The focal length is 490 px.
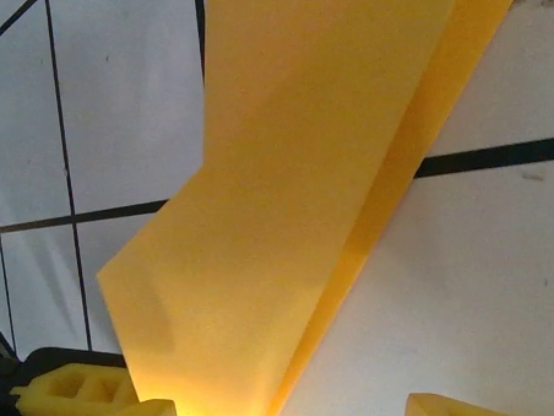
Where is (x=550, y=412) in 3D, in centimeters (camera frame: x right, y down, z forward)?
(5.1, 3.8, 8.6)

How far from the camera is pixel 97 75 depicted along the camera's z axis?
0.190 metres

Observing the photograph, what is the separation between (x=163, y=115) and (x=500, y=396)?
12.6 centimetres

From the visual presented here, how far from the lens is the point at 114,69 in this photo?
0.180 metres

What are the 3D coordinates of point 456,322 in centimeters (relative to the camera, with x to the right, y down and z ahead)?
(3.7, 2.3, 9.8)

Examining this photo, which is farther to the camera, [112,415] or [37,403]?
[37,403]

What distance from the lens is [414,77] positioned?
0.095 metres

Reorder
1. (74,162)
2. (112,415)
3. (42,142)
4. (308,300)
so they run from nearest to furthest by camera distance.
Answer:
(112,415) → (308,300) → (74,162) → (42,142)

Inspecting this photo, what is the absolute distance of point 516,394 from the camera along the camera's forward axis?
90mm

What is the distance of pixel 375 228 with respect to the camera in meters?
0.108

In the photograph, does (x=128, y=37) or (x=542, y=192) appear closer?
(x=542, y=192)

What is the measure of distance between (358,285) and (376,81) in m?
0.046

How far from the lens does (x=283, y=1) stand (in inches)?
4.86

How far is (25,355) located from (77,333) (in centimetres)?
7.6

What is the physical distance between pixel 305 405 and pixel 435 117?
0.265 feet

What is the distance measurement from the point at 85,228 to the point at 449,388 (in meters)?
0.162

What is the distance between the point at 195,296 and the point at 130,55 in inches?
3.90

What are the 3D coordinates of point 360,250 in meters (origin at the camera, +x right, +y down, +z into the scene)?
(0.019, 0.010, 0.110)

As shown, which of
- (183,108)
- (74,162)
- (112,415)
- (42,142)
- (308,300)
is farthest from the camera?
(42,142)

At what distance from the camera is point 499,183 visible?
0.299ft

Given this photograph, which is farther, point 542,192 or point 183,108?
point 183,108

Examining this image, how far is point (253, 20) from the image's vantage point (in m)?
0.131

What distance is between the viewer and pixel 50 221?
23.0 centimetres
